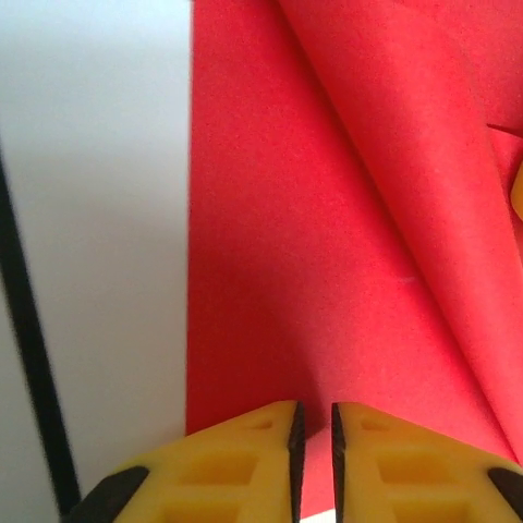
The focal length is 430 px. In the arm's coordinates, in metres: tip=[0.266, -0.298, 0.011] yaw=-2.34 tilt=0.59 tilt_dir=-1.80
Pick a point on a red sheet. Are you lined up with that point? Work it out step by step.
Red sheet: at (365, 128)
Going straight down, the gripper lands at: (311, 414)
Error right in the image ~ 0.008 m
Error up in the image ~ 0.062 m
Image right, in the arm's axes = (cos(yaw), sin(yaw)) = (cos(-2.34), sin(-2.34)) = (-0.696, -0.718)
Image up, in the arm's axes = (-sin(yaw), cos(yaw)) = (0.718, -0.696)
Move = error right * image right + error up * image up = 0.008 * (-0.696, -0.718) + 0.062 * (0.718, -0.696) = (0.039, -0.049) m
Goal = tip + move = (0.266, -0.298) + (0.039, -0.049) = (0.305, -0.347) m
Distance to move = sqrt(0.039**2 + (-0.049)**2) = 0.063 m
Lined up (within 0.02 m)? 0.063 >= 0.02, so no
